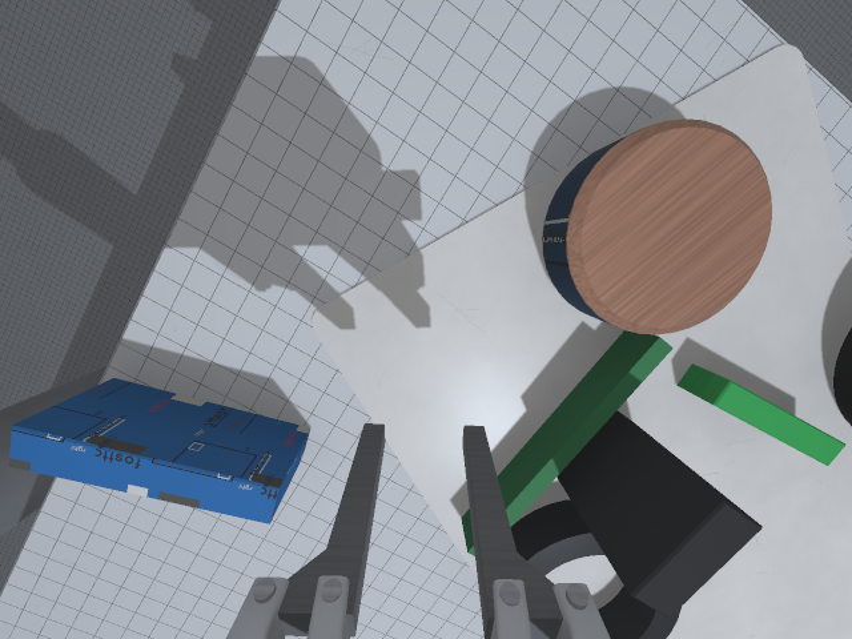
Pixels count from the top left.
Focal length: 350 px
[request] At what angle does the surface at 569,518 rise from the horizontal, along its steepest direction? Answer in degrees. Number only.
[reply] 90
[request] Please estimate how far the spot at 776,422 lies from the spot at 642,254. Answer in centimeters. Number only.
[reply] 12.0
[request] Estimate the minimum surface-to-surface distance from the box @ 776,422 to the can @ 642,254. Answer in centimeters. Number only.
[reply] 3.9
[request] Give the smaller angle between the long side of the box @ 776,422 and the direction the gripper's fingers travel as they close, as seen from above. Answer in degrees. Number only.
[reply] 27
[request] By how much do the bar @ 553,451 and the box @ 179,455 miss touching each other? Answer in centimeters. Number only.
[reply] 9.8
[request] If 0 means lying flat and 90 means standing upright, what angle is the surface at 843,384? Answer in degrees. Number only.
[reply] 74
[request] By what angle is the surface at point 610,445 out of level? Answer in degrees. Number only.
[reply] 90
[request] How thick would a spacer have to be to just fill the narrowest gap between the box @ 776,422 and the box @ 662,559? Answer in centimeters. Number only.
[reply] 3.0
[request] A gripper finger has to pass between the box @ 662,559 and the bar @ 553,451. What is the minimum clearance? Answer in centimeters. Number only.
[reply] 1.1
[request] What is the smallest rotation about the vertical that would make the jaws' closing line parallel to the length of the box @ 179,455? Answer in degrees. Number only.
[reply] 17
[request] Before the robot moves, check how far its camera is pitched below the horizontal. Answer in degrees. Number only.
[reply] 77
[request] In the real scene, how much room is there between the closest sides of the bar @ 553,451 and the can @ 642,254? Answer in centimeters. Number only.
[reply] 0.4
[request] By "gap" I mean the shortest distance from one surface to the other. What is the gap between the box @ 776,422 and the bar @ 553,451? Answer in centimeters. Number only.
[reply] 3.4
